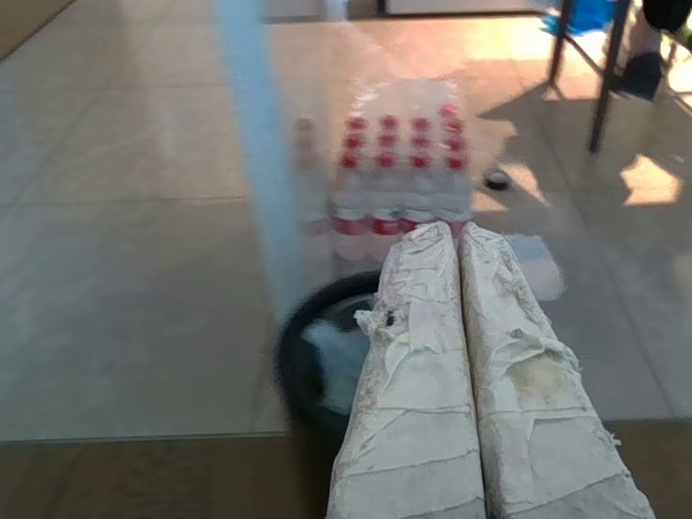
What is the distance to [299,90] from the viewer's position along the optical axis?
0.769m

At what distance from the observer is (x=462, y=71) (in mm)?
1885

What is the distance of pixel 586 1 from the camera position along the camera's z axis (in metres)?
2.019

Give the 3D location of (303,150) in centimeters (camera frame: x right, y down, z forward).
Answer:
(-5.2, -13.8, 79.1)

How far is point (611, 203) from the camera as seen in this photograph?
1297 millimetres

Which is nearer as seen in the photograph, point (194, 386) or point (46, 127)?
point (194, 386)

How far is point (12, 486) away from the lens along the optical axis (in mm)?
856

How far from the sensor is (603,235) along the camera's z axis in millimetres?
1206

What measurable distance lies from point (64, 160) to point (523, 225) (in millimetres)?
1103

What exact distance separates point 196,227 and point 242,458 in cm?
58.2

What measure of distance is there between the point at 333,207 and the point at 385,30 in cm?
126.8

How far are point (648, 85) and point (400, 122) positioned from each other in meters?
0.621

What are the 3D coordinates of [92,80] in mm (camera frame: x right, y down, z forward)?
(-762, -541, 1942)

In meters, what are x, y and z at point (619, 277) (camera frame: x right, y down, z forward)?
(0.512, 0.034, 1.102)

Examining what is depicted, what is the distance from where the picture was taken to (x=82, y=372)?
39.74 inches

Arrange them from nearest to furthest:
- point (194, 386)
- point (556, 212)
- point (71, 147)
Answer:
point (194, 386) < point (556, 212) < point (71, 147)

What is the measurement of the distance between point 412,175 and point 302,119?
0.325 metres

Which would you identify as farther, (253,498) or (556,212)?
(556,212)

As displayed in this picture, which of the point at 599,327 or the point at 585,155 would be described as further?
the point at 585,155

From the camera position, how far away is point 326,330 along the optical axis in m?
0.626

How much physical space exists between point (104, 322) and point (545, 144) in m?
1.083

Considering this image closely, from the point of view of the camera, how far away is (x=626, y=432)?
2.757 feet

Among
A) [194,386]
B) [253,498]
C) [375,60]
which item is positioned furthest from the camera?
[375,60]
